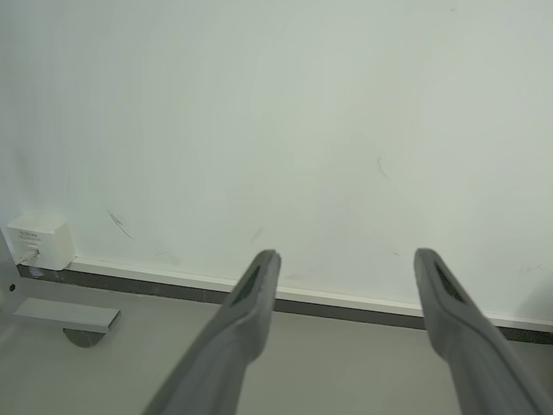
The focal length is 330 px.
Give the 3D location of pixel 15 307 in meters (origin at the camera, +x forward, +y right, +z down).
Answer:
(0.618, -0.441, 0.171)

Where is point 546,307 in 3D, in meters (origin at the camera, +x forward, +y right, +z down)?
(0.627, 0.605, 0.223)

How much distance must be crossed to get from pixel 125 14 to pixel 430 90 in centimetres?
45.5

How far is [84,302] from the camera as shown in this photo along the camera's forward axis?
73.1 centimetres

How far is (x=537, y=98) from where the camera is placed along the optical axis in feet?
1.497

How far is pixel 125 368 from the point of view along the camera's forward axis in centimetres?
60.7

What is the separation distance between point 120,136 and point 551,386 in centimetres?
95.1

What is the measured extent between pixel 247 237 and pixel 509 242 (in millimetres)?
515

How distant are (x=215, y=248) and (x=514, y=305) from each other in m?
0.663

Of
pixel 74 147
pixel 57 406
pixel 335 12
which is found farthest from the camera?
pixel 74 147

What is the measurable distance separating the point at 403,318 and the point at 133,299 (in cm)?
59.0

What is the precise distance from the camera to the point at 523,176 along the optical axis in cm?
51.2

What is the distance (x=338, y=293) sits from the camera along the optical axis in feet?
2.293

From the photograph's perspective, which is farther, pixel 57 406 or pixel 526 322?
pixel 526 322

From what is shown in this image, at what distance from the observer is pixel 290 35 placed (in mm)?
491

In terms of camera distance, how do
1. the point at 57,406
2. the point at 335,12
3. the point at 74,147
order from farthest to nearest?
the point at 74,147 → the point at 57,406 → the point at 335,12

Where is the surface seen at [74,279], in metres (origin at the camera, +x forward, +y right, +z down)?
(0.758, -0.420, 0.154)

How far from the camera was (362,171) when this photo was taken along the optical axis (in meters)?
0.561

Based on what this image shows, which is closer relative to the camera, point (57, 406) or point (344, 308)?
point (57, 406)

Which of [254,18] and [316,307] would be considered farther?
[316,307]

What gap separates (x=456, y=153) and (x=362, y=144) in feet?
0.525

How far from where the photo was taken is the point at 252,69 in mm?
522

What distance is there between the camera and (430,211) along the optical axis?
1.878ft
